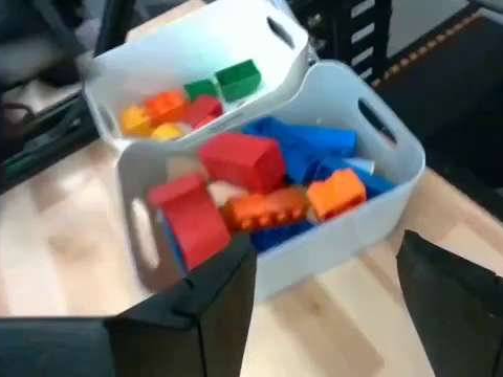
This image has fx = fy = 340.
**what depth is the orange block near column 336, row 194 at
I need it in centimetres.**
23.1 centimetres.

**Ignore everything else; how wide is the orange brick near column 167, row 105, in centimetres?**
Probably around 4.0 centimetres.

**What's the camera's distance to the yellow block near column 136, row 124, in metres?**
Estimated at 0.337 metres.

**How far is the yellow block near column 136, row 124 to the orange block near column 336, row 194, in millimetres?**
I get 225 millimetres.

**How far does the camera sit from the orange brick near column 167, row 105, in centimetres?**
It's roughly 34.9 centimetres from the lens.

